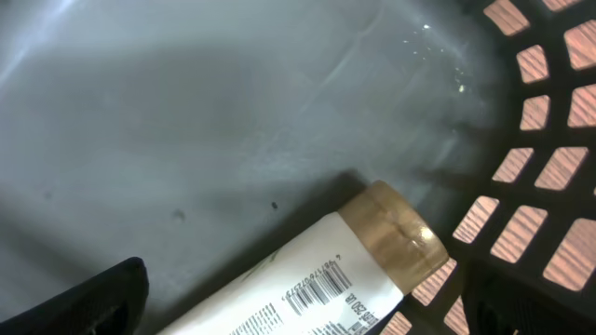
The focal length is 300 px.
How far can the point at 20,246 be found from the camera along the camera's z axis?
147 mm

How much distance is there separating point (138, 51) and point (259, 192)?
0.310ft

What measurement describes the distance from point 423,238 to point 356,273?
31mm

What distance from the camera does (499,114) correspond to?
16.6 cm

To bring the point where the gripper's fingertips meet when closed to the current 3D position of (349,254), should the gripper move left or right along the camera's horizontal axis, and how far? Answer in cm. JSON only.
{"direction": "right", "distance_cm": 2.1}

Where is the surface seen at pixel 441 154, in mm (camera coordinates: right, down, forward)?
(81, -8, 171)

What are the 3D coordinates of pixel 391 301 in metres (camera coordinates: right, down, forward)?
(0.038, 0.054, 0.122)

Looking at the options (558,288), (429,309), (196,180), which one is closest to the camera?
(558,288)

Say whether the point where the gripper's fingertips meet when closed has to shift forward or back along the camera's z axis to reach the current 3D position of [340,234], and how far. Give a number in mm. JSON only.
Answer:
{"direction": "forward", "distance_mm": 29}

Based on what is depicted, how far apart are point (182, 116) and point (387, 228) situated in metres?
0.114

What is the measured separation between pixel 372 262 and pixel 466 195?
0.078m

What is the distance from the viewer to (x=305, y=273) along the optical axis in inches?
4.74

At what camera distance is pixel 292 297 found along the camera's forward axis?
11.9cm

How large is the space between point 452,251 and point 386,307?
0.159 ft

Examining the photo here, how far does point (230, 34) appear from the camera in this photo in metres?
0.158

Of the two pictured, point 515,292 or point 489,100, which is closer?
point 515,292

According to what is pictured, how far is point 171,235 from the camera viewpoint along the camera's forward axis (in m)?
0.156

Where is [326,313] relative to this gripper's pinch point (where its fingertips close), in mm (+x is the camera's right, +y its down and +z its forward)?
(12, 23, 23)

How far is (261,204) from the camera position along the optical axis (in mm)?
161

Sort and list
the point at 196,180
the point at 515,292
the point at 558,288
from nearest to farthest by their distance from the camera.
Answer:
the point at 515,292, the point at 558,288, the point at 196,180

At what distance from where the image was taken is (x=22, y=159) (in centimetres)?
14.7

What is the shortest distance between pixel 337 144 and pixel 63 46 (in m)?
0.146

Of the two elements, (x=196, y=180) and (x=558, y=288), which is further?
(x=196, y=180)

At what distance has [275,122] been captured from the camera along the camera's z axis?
162mm

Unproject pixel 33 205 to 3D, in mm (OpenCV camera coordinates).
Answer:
(-131, 18, 148)

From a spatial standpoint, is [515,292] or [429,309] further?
[429,309]

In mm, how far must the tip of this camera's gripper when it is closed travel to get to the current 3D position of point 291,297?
29
